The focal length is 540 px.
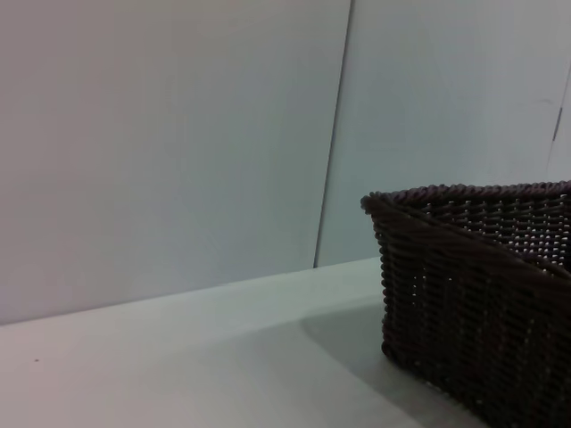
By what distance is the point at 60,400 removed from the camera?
11.06 inches

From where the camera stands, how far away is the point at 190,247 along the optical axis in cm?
40.4

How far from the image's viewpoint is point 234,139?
1.303 feet

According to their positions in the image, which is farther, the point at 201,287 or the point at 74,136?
the point at 201,287

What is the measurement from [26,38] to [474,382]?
30.8cm

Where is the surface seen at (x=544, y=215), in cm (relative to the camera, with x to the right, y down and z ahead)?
(21.6, -0.1, 44.6)

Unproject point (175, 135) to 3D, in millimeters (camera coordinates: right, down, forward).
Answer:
(-70, -55, 368)

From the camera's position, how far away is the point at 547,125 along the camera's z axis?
26.29 inches

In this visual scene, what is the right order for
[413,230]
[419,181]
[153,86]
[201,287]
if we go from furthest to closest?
1. [419,181]
2. [201,287]
3. [153,86]
4. [413,230]

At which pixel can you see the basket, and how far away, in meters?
[473,294], 0.274 meters

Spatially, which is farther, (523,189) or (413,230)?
(523,189)

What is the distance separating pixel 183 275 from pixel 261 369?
0.363 feet

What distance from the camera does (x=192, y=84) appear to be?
365 mm

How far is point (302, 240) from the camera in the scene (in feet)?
1.550

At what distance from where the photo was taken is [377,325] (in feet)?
1.325

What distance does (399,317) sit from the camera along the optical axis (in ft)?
1.080

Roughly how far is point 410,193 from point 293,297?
133 mm

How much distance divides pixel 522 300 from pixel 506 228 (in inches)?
7.29
